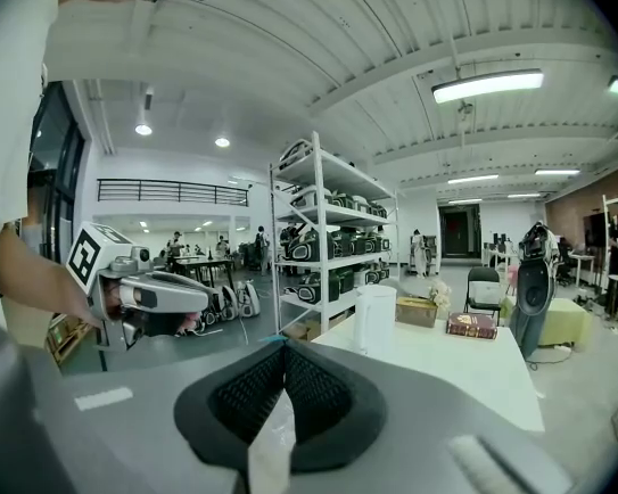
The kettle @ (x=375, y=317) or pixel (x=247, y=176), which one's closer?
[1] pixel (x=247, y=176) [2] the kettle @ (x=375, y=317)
2
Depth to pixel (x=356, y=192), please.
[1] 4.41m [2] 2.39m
2
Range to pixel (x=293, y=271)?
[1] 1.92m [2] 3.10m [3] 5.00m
3
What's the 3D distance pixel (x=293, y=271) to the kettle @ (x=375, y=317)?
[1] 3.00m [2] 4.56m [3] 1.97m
2
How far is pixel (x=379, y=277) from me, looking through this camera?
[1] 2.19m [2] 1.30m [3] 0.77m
1
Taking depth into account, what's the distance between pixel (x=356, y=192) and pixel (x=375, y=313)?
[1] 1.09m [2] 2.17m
2
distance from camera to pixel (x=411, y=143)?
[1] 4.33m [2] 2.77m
2
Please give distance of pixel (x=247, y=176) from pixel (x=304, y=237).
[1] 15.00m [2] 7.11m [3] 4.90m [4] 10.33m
2
